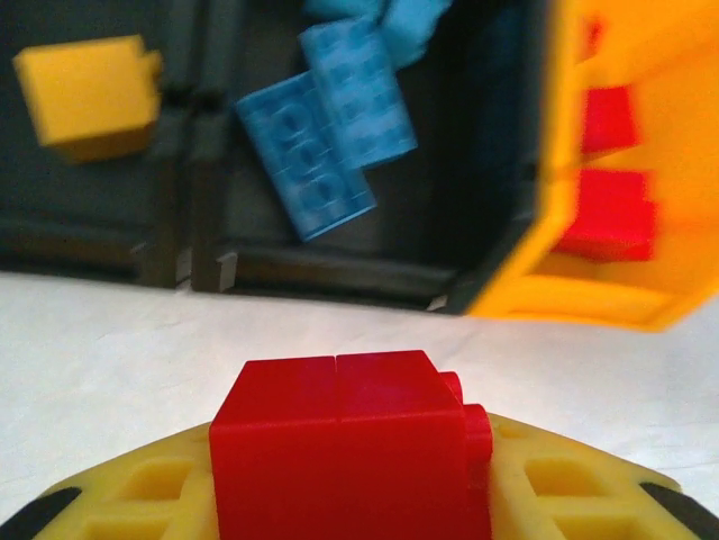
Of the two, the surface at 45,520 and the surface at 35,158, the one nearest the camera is the surface at 45,520.
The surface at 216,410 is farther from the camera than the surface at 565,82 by 0.040m.
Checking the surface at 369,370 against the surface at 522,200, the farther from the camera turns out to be the surface at 522,200.
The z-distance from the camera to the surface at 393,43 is 0.201m.
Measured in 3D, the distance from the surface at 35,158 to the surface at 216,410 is 0.130m.
